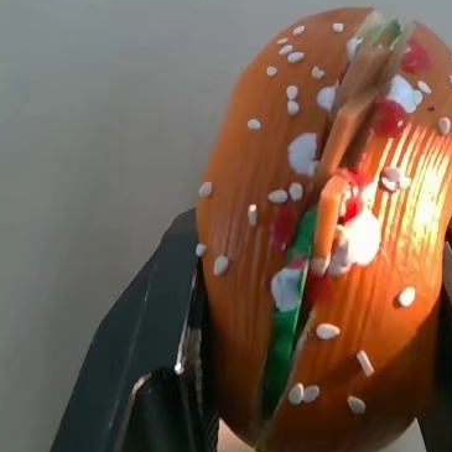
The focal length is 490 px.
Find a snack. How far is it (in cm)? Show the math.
Pixel: (343, 156)
Endpoints: (197, 209), (441, 256)
Apparent span = sqrt((441 - 197)**2 + (256 - 209)**2) = 248 px
Physical span ~ 3.4 cm
Distance = focal length * physical span / apparent span = 490 * 3.4 / 248 = 6.7 cm
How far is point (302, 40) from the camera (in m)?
0.075
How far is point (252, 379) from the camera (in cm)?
6.2
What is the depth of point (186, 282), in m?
0.064
